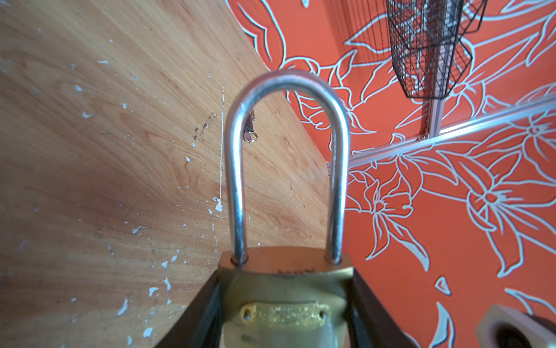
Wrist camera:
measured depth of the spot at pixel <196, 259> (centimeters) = 17.6
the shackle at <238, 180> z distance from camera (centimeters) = 7.1
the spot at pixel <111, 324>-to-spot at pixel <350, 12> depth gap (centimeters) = 29.9
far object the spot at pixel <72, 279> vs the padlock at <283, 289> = spot at pixel <72, 279>
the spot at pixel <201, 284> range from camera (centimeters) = 17.4
